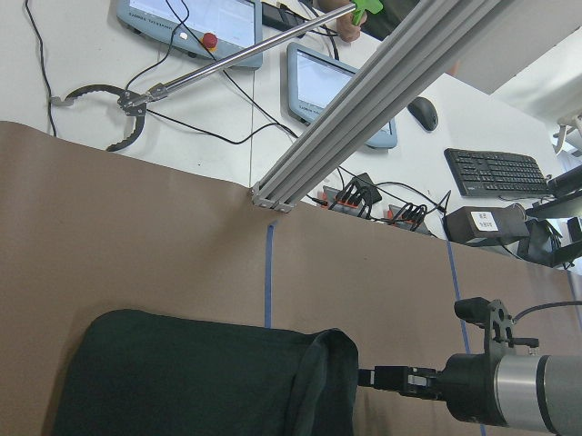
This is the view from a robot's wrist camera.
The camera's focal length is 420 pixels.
What is the depth value of pixel (37, 85)?
=> 26.9 in from the camera.
What is the depth value of pixel (151, 289)?
=> 20.9 in from the camera.
What is the depth value of pixel (165, 382)?
=> 19.0 in from the camera.
What is the depth value of pixel (142, 244)?
=> 21.6 in from the camera.
What is the depth value of pixel (31, 164)?
=> 20.5 in from the camera.
What is the depth value of pixel (78, 272)?
=> 19.6 in from the camera.
